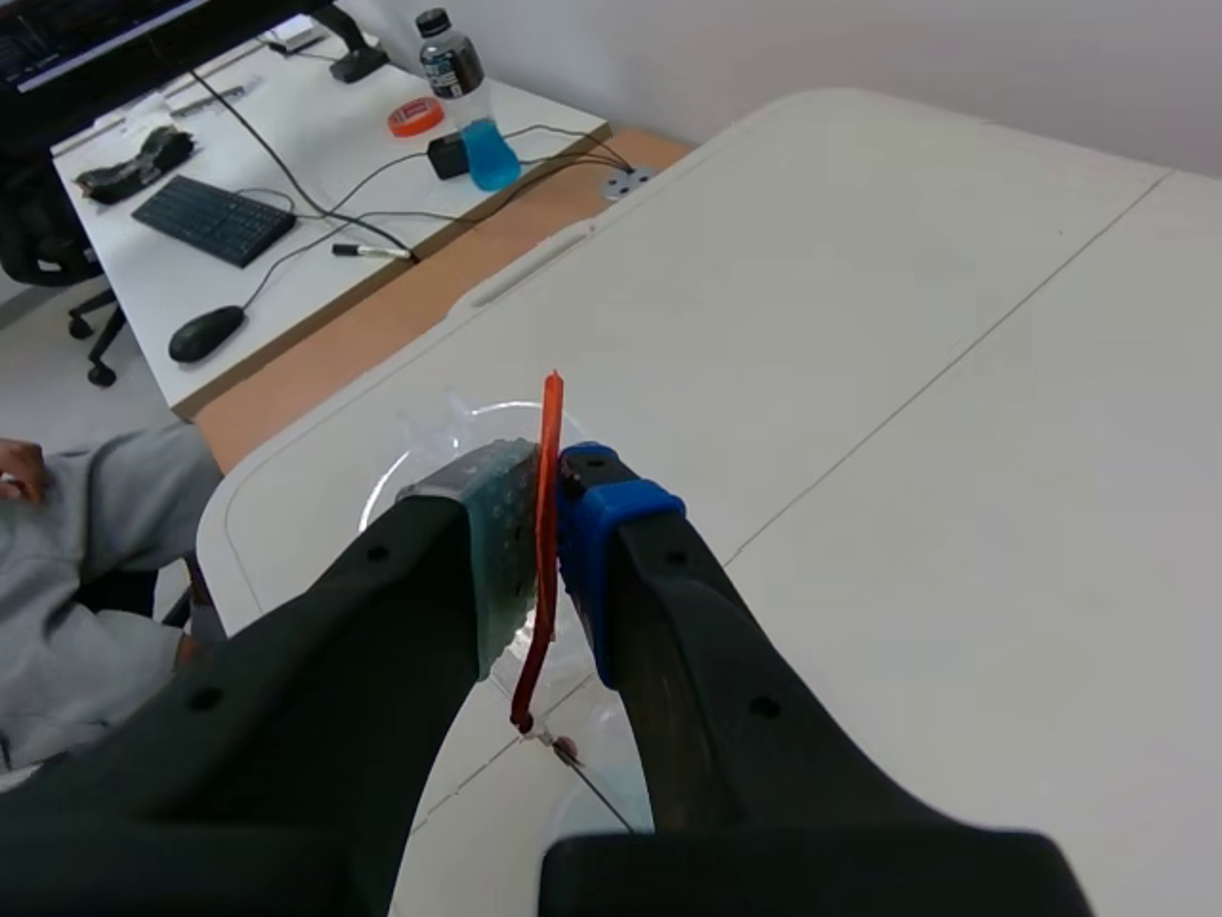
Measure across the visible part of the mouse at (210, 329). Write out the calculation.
True span ~ 10.6 cm
Endpoints: (172, 358), (239, 308)
Span in the image = sqrt((239 - 172)**2 + (358 - 308)**2) = 84 px
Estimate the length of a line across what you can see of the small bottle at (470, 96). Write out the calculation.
True span ~ 6.4 cm
Endpoints: (445, 108), (490, 88)
Span in the image = sqrt((490 - 445)**2 + (108 - 88)**2) = 49 px
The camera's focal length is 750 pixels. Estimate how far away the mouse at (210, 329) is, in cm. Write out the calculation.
Depth = focal length * true span / span in the image = 750 * 10.6 / 84 = 94.6 cm
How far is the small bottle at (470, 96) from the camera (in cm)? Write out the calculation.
Depth = focal length * true span / span in the image = 750 * 6.4 / 49 = 98.0 cm
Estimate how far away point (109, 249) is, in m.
1.252
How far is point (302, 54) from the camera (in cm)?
164.0
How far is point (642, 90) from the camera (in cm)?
98.4
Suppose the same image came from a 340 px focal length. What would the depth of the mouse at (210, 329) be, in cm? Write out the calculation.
Depth = focal length * true span / span in the image = 340 * 10.6 / 84 = 42.9 cm
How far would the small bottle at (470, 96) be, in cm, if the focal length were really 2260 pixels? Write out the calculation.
Depth = focal length * true span / span in the image = 2260 * 6.4 / 49 = 295.2 cm
